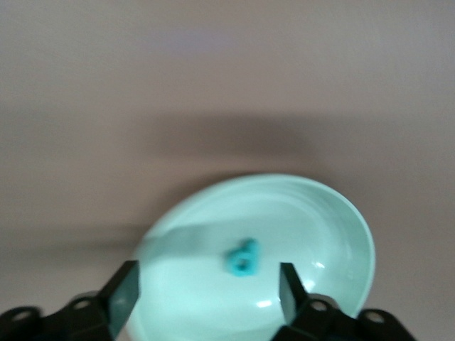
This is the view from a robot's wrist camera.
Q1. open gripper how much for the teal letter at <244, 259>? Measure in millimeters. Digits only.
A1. 25

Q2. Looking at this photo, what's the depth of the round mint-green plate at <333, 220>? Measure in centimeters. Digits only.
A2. 22.2

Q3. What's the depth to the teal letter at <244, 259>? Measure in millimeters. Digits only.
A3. 223

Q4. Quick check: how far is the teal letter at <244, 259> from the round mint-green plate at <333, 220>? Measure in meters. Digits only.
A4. 0.079

